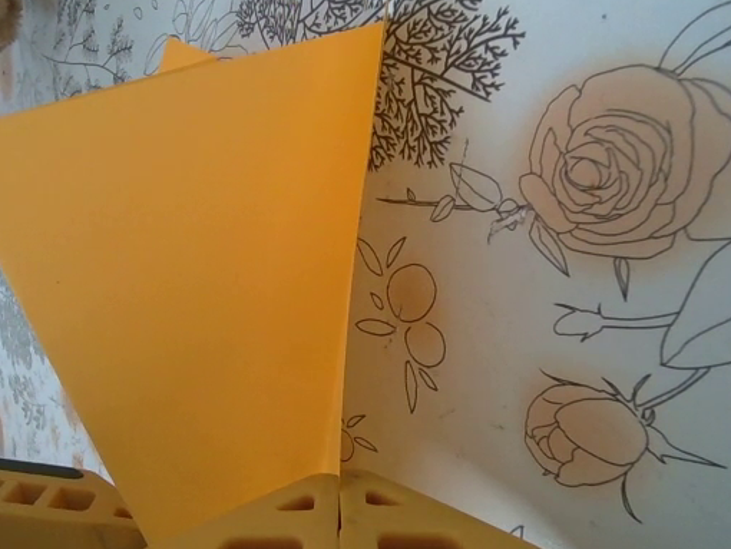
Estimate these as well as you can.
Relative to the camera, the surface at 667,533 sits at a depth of 78 mm.
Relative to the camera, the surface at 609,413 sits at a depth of 83 mm.
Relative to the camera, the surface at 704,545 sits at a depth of 75 mm.
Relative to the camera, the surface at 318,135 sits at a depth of 100 mm.
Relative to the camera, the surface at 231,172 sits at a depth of 100 mm.
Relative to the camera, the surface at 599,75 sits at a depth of 81 mm.
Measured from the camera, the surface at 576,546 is 88 mm away.
